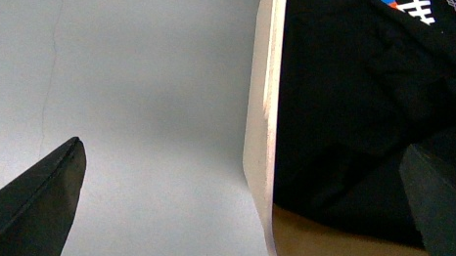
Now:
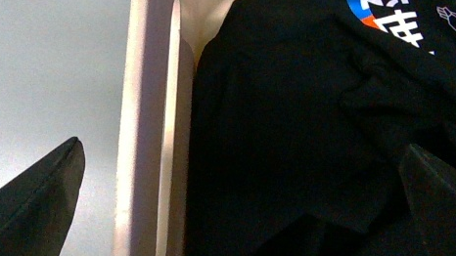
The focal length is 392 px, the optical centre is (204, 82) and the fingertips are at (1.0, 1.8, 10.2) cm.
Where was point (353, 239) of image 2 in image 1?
[373, 160]
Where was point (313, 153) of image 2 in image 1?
[345, 100]
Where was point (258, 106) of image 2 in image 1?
[307, 61]
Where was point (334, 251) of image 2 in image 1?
[358, 169]
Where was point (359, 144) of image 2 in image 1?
[380, 96]
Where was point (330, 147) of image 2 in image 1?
[358, 96]
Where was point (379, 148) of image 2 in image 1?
[395, 99]
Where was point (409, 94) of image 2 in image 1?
[421, 60]
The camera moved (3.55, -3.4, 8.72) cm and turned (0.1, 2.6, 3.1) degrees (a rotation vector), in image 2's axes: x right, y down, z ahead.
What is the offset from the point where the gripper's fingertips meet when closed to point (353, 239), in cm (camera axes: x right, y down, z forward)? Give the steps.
Match in image 1: (373, 160)
Lens distortion: small
With the camera's turn undone = (373, 160) rotated by (-0.1, -2.6, -3.1) degrees = (356, 151)
Disparity in y = 151 - 239 = -88 px
Pixels from centre = 151 - 82 = 69 px
Depth = (focal length × move down - pixels from centre × move ahead) / disparity = (392 × (-3.4) - 69 × 8.72) / (-88) = (-1332.8 - 601.68) / (-88) = -1934.48 / (-88) = 22.0 cm
Right of the camera ≈ 8.4 cm
Down from the camera ≈ 8.9 cm
From the fingertips = (right, down, depth) - fingertips = (8.4, 8.9, 22.0) - (1.0, 1.8, 10.2) = (7.4, 7.1, 11.8) cm
If I closed now, would that point be between the fingertips? no
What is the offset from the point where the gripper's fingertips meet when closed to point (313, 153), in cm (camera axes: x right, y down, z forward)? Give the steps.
Match in image 1: (345, 100)
Lens distortion: small
With the camera's turn undone = (345, 100) rotated by (-0.1, -2.6, -3.1) degrees = (326, 93)
Disparity in y = 93 - 153 = -60 px
Pixels from centre = 93 - 82 = 11 px
Depth = (focal length × move down - pixels from centre × move ahead) / disparity = (392 × (-3.4) - 11 × 8.72) / (-60) = (-1332.8 - 95.92) / (-60) = -1428.72 / (-60) = 23.8 cm
Right of the camera = (x - centre x) × depth / focal length = (313 - 204) × 23.8 / 392 = 6.6 cm
Down from the camera = (y - centre y) × depth / focal length = (153 - 82) × 23.8 / 392 = 4.3 cm
From the fingertips = (right, down, depth) - fingertips = (6.6, 4.3, 23.8) - (1.0, 1.8, 10.2) = (5.6, 2.5, 13.6) cm
If I closed now, would that point be between the fingertips? no
